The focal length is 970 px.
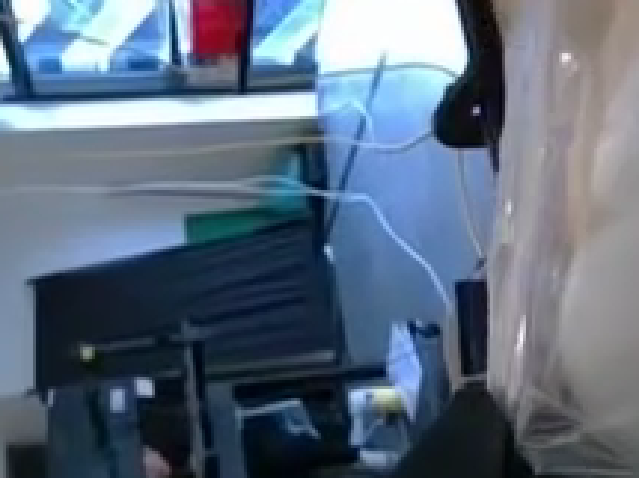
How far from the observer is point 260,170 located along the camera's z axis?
5195 mm

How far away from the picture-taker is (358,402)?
3.711 m

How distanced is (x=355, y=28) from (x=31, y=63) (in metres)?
1.588

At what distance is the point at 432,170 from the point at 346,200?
4.461 ft

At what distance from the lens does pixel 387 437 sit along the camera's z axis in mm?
3689

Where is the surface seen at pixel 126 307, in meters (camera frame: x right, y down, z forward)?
(-0.892, 0.322, 4.591)

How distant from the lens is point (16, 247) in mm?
4867

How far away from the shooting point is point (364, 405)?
3678mm

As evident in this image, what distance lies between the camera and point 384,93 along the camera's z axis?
4.025m

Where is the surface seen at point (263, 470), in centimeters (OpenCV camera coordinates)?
(-20.9, 88.8, 369.3)

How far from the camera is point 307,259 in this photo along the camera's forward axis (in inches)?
190.83

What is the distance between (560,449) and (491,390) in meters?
0.018

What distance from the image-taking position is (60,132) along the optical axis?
4.822 meters

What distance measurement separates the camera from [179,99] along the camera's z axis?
5.018 m

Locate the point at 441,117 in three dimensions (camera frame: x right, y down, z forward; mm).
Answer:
(87, -85, 675)
